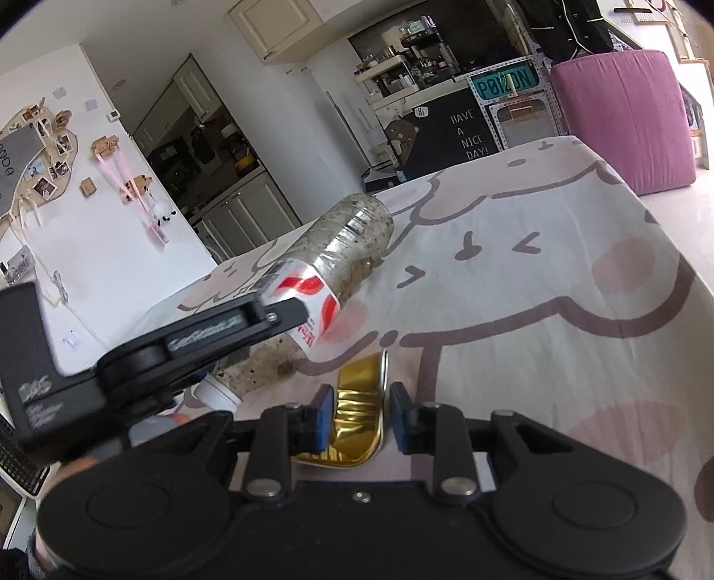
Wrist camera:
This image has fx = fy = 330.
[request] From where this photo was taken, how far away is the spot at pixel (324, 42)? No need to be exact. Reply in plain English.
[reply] It's about 5 ft away.
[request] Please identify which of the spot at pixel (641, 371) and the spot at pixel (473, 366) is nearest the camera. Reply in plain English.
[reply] The nearer one is the spot at pixel (641, 371).
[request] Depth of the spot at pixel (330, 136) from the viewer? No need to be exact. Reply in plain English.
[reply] 7 ft from the camera.
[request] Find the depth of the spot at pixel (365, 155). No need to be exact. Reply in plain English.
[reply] I'd say 7 ft.
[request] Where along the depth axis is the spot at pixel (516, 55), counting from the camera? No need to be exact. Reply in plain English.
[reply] 4 ft from the camera.
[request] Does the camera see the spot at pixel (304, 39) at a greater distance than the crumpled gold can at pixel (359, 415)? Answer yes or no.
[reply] Yes.
